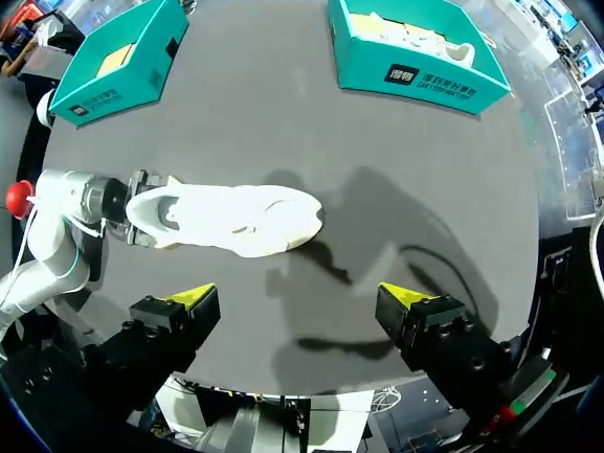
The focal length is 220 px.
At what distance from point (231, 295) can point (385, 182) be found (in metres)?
0.331

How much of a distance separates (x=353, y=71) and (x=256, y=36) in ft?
0.882

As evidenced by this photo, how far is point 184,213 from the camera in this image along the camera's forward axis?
26.5 cm

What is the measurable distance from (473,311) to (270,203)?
48.7 cm

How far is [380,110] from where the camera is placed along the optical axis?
368 millimetres

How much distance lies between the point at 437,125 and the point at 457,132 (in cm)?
6.2

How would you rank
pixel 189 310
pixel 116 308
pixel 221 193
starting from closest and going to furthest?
pixel 189 310, pixel 221 193, pixel 116 308

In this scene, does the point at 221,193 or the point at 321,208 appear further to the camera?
the point at 321,208

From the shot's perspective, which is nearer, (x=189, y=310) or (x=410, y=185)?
(x=189, y=310)

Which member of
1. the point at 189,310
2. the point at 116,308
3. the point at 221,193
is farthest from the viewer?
the point at 116,308

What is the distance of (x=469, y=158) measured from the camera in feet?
1.209

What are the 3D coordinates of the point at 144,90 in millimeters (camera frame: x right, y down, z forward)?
(-334, -282, 315)

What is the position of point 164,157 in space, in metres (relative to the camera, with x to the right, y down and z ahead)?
(-0.269, -0.131, 0.360)

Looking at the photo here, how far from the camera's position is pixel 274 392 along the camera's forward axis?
0.351 meters

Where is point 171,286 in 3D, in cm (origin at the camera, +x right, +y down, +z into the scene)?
(-24.4, 11.7, 35.5)

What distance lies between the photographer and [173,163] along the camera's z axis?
14.18 inches

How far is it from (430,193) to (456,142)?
0.148m

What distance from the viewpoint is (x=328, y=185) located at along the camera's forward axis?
1.190ft

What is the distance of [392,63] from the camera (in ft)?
0.898

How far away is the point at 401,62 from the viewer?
0.870 ft

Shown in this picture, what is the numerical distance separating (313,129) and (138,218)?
32.2 cm

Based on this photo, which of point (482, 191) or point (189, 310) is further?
point (482, 191)

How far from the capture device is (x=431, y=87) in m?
0.316
